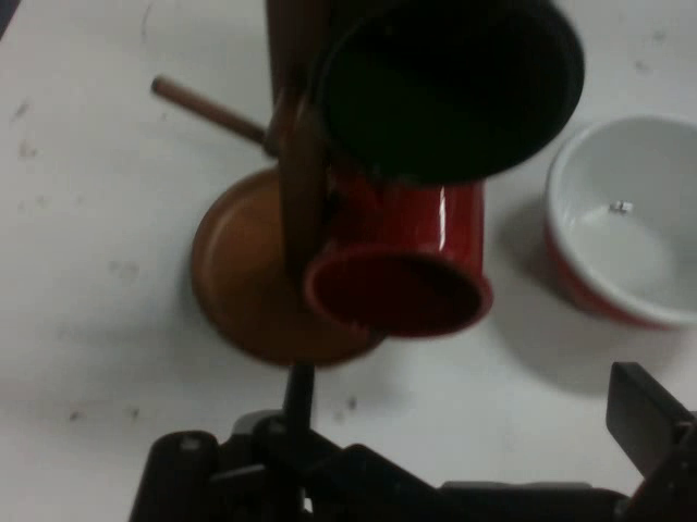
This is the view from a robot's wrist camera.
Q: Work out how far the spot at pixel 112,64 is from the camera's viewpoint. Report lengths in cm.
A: About 52.4 centimeters.
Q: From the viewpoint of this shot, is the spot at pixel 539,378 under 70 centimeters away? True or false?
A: True.
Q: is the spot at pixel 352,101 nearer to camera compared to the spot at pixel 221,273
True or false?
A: True.
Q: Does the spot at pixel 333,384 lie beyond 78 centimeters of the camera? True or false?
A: False.
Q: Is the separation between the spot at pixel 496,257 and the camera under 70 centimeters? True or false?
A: True.
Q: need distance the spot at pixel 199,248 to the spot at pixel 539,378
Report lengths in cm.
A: About 23.6 centimeters.
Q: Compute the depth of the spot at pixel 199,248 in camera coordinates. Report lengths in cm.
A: About 43.4 centimeters.
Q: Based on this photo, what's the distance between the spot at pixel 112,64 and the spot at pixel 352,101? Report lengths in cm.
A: About 33.8 centimeters.
